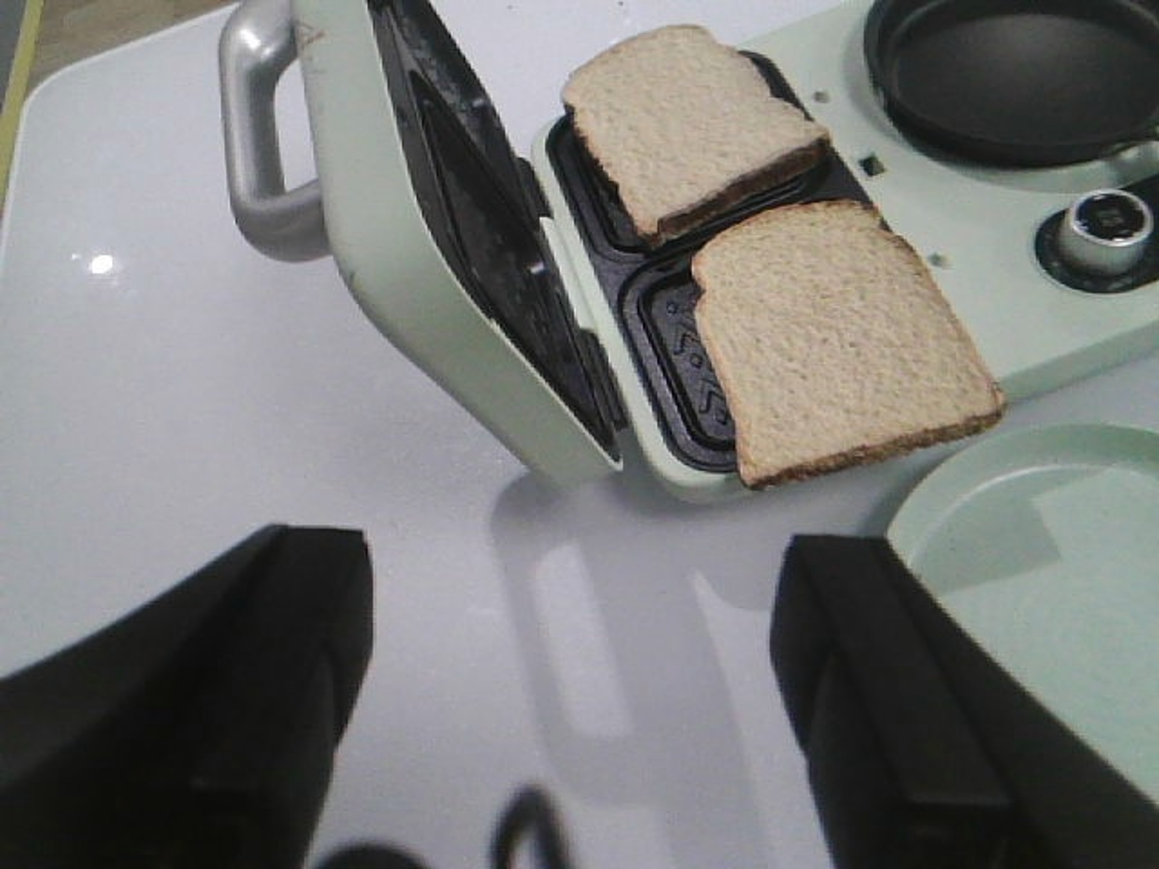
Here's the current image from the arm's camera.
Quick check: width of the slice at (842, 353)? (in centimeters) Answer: 10.1
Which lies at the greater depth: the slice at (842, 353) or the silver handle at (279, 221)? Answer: slice
